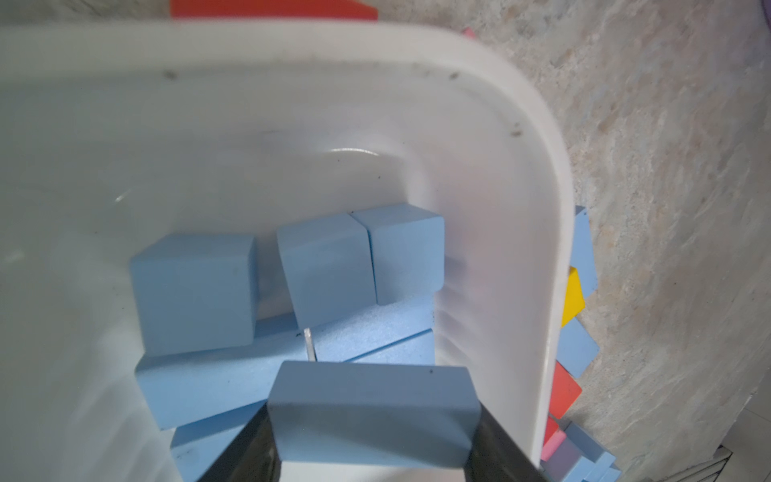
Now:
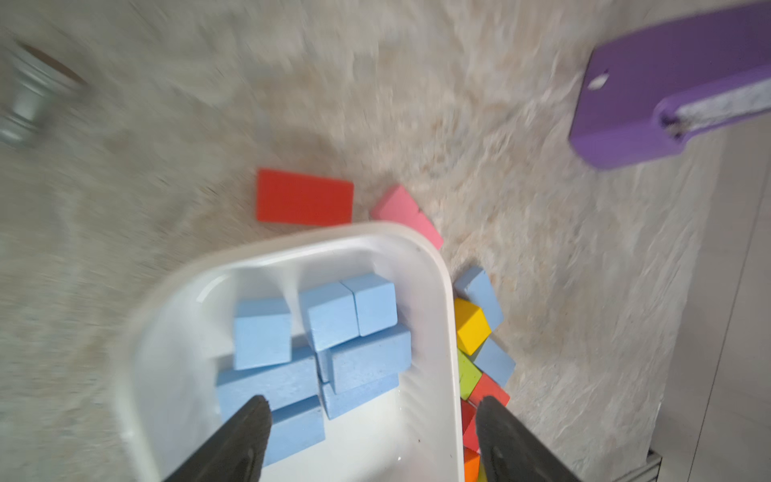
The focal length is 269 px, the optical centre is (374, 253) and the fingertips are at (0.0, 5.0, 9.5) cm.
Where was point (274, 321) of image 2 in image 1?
[223, 269]
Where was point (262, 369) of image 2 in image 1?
[194, 356]
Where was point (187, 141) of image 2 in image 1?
out of view
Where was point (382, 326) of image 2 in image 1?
[417, 291]
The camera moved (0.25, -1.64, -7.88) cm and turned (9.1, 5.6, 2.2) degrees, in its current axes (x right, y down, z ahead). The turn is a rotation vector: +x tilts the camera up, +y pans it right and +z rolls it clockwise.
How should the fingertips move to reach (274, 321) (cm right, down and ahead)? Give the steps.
Same point in image 1: (223, 269)
Lens distortion: small
Corrected for the turn = (223, 269) rotated by (-9.1, -5.6, -2.2) degrees = (183, 322)
Disparity in x = 183 - 274 = -91 px
Pixels from centre = 183 - 374 = -191 px
Depth = (focal length * move right - pixels from centre * move ahead) / disparity = (269 * 0.25 - (-191) * (-7.88)) / (-91) = (67.25 - 1505.08) / (-91) = -1437.83 / (-91) = 15.8 cm
Right of the camera ≈ -5.9 cm
Down from the camera ≈ 3.7 cm
Offset = (right, down, depth) - fingertips = (-5.9, 3.7, 15.8) - (0.0, 5.0, 9.5) = (-5.9, -1.3, 6.3) cm
Between the fingers? no
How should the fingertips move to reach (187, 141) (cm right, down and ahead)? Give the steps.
Same point in image 1: out of view, so can't triangulate
Depth ≈ 14.6 cm
Right of the camera ≈ -10.2 cm
Down from the camera ≈ -5.7 cm
Offset = (right, down, depth) - fingertips = (-10.2, -5.7, 14.6) - (0.0, 5.0, 9.5) = (-10.2, -10.7, 5.1) cm
Between the fingers? no
